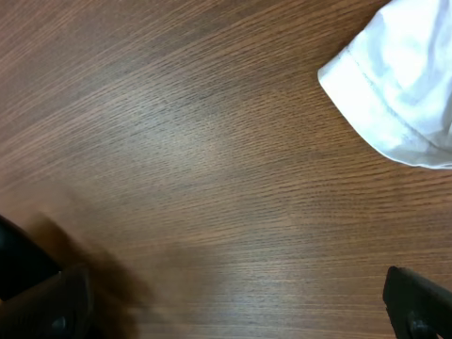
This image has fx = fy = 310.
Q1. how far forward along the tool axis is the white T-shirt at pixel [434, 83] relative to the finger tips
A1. 9 centimeters more.

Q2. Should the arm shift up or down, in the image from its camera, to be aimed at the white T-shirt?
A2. Up.

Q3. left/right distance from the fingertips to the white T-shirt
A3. Should be 10 centimeters to the right.

